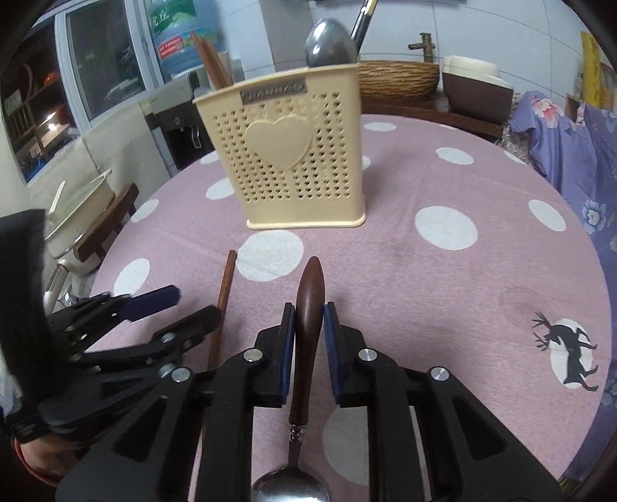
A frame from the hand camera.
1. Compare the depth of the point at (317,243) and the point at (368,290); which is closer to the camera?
point at (368,290)
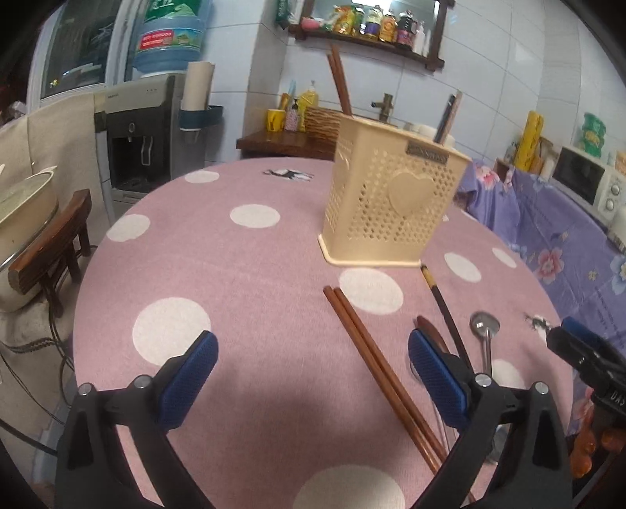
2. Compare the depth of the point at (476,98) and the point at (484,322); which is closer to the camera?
point at (484,322)
